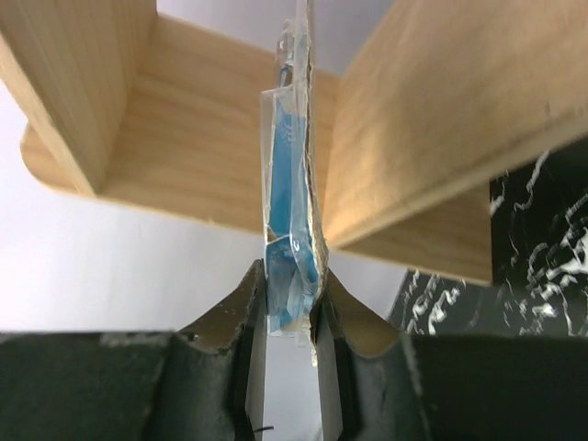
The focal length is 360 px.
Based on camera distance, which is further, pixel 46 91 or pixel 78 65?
pixel 78 65

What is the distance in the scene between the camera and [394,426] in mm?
31

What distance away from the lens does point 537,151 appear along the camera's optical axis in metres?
0.15

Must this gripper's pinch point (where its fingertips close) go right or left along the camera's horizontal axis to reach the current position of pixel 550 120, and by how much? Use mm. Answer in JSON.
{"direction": "right", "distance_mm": 99}

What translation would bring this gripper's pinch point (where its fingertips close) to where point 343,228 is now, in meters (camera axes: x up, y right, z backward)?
(0.016, 0.040, -0.153)

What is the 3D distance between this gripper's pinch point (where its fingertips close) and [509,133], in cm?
11.0

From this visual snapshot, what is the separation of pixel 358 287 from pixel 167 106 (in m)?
0.45

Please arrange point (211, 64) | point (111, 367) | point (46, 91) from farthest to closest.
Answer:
point (211, 64), point (46, 91), point (111, 367)

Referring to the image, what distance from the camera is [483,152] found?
16.6cm

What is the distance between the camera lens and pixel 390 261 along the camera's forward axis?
372 millimetres

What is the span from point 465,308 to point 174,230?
1.383 feet

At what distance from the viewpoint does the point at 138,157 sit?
31.2 centimetres

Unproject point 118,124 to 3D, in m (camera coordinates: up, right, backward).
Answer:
(0.086, -0.154, -0.308)

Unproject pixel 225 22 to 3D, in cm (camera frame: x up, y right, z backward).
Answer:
(26.4, -9.4, -46.7)

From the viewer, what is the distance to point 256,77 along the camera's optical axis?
0.37 metres

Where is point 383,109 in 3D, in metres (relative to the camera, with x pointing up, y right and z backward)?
(0.089, 0.067, -0.280)

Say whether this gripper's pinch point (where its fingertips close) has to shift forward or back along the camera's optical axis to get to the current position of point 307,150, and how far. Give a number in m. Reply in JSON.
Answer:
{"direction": "back", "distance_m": 0.032}

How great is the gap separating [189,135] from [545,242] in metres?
0.36

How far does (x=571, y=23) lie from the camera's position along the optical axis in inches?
5.36

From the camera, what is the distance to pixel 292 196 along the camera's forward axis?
4.62 inches

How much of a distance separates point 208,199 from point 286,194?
0.715 ft

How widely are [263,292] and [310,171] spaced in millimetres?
41

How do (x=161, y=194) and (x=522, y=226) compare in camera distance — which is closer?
(x=161, y=194)

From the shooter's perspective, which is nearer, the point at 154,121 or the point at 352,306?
the point at 352,306

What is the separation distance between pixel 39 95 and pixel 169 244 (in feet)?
1.35

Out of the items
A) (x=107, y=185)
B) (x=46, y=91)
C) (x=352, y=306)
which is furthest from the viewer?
(x=107, y=185)

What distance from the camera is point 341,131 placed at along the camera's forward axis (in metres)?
0.36
